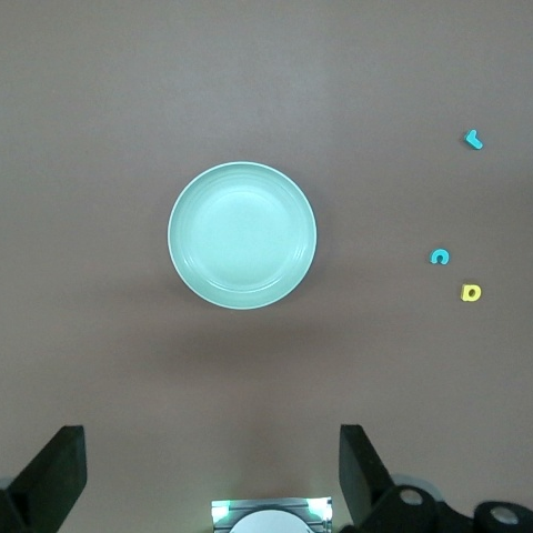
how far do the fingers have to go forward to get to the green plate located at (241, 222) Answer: ~42.8cm
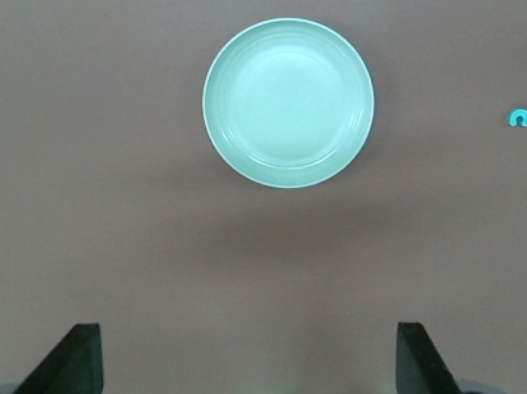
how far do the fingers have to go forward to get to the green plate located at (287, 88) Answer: ~43.1cm
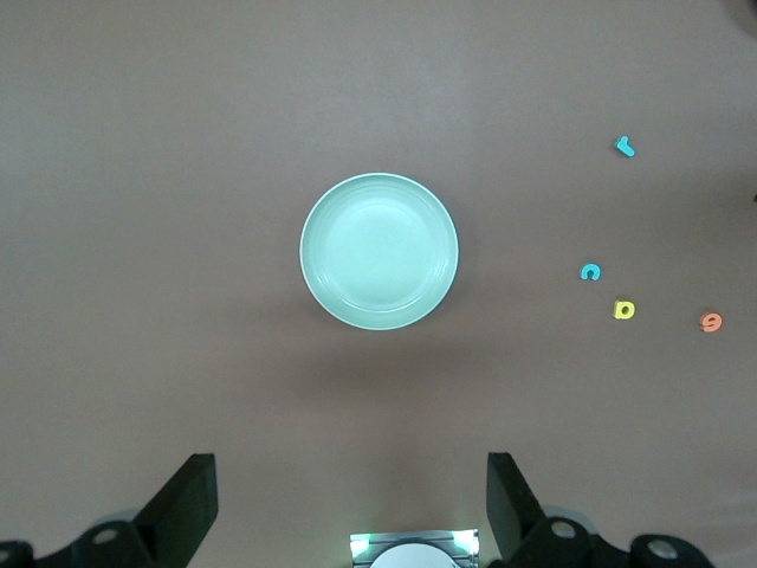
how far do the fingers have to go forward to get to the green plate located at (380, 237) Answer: ~42.7cm
